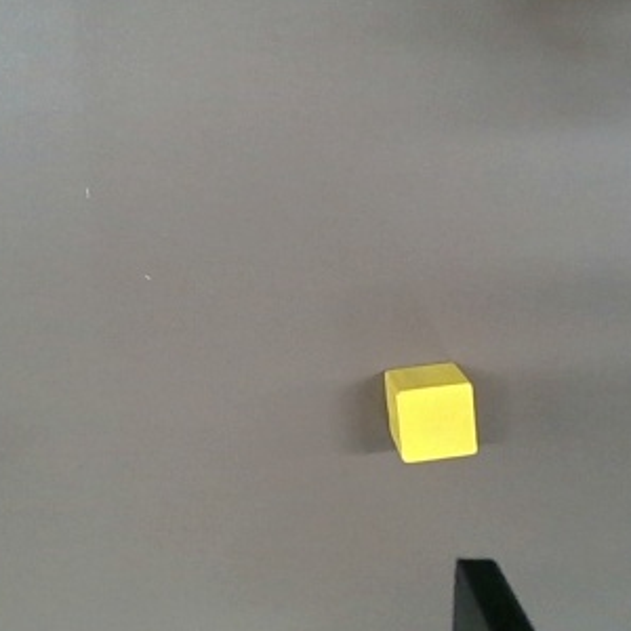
Input: With the gripper opened to 1 inch, will the block at (432, 411) fit between the fingers? Yes or no?
Output: No.
Input: Range to the block at (432, 411)?
Output: 20.5 inches.
